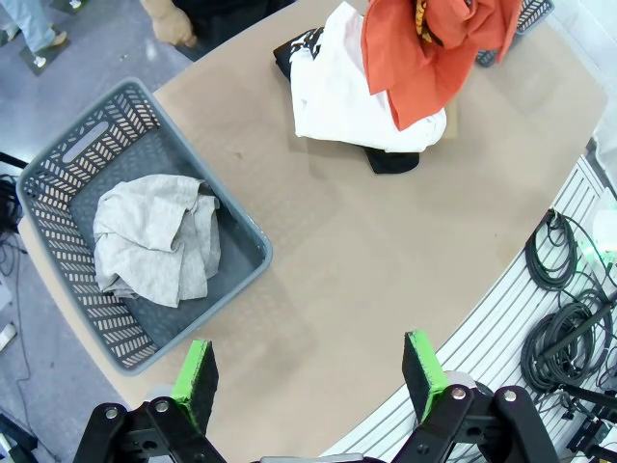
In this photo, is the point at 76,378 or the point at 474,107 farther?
the point at 76,378

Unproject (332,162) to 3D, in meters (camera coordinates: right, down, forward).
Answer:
(0.036, -0.103, 0.506)

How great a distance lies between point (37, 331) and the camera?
1.223 metres

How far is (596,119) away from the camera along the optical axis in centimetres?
57.8

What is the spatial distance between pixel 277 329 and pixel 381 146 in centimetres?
28.6

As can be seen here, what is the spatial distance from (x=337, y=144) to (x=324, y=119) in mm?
80

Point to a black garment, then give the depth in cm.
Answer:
(390,161), 49.4 cm

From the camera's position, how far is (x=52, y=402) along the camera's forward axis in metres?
1.172

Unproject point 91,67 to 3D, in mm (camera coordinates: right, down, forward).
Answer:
(-1144, -875, 1448)

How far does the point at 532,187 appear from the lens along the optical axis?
20.80 inches

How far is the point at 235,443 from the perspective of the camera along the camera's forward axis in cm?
43.2

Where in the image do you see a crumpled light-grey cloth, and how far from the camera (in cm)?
[159, 240], 39.0 cm

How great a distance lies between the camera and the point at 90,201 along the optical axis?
18.33 inches

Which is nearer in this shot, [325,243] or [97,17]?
[325,243]

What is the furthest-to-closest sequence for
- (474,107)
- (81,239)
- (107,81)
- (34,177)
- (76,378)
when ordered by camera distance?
(107,81), (76,378), (474,107), (81,239), (34,177)

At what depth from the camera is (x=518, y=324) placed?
2.087 ft

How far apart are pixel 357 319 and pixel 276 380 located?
0.141 m

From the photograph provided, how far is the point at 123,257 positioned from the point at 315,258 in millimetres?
253

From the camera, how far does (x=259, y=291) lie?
1.540ft
